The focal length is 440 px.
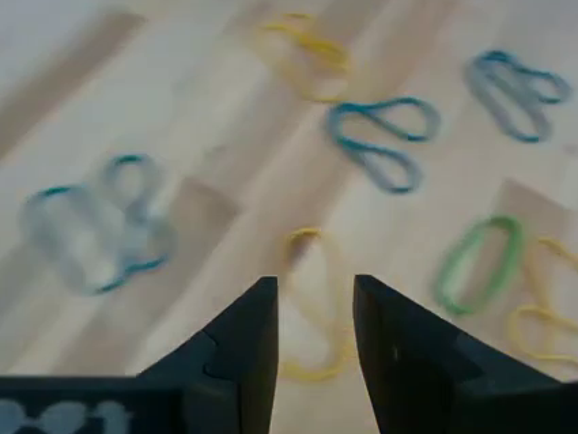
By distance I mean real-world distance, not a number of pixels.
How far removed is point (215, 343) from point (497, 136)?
292 mm

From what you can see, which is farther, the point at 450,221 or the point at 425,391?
the point at 450,221

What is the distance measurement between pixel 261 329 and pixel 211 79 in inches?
9.74

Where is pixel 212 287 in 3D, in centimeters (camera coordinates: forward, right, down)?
(23.4, -4.1, 3.8)

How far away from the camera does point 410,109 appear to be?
305mm

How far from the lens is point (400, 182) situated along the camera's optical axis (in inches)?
10.97

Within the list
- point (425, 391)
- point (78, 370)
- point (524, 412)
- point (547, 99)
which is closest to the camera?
point (524, 412)

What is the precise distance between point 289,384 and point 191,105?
179 millimetres

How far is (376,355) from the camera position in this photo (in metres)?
0.090

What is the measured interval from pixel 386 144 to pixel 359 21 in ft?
0.368

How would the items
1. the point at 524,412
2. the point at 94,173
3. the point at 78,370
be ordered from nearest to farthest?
the point at 524,412, the point at 78,370, the point at 94,173

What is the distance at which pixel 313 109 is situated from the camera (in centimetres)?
29.3

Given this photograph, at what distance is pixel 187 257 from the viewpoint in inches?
9.40

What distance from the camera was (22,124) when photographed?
25.9cm

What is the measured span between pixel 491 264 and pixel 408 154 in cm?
8.5

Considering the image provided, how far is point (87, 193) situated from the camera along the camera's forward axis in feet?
0.808

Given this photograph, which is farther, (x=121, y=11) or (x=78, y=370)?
(x=121, y=11)

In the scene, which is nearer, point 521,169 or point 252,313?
point 252,313

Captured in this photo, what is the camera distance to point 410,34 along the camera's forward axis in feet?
1.104

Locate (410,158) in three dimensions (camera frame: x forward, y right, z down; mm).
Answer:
(287, 78, -38)

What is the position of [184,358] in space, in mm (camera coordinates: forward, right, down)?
(65, -15, 21)

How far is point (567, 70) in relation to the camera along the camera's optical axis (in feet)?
1.129

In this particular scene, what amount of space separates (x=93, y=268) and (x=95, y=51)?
0.500 feet
